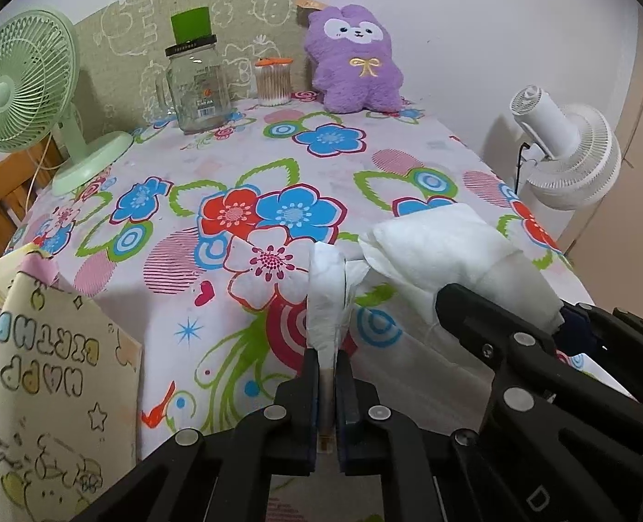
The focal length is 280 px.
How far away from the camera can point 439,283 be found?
108 millimetres

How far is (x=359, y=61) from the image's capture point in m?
0.328

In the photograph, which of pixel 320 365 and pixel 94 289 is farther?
pixel 94 289

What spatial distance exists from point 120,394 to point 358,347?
0.428 feet

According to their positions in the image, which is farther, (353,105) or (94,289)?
(353,105)

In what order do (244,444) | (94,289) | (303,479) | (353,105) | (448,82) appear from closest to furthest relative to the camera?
(244,444) < (303,479) < (94,289) < (353,105) < (448,82)

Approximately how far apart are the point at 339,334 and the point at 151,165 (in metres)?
0.330

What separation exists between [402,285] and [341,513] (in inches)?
4.37

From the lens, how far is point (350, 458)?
0.198ft

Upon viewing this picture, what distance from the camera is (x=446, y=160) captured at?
0.925ft

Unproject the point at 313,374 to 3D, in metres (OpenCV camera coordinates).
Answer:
(-0.003, 0.041, 0.096)

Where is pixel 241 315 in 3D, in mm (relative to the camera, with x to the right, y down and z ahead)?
(-47, 32, 160)

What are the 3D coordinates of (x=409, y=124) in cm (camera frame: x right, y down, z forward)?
(12.0, -19.1, 34.7)

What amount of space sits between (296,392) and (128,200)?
0.285 metres

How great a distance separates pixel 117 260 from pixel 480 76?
28.57 inches

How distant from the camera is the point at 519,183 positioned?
0.513m

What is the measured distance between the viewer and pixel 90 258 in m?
0.198

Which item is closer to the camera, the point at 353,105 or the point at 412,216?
the point at 412,216

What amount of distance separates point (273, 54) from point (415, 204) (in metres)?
0.404

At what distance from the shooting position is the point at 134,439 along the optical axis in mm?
102

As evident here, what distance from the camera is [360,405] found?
80mm

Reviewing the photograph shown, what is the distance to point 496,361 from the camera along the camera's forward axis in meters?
0.069

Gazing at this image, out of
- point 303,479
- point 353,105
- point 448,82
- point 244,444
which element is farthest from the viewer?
point 448,82
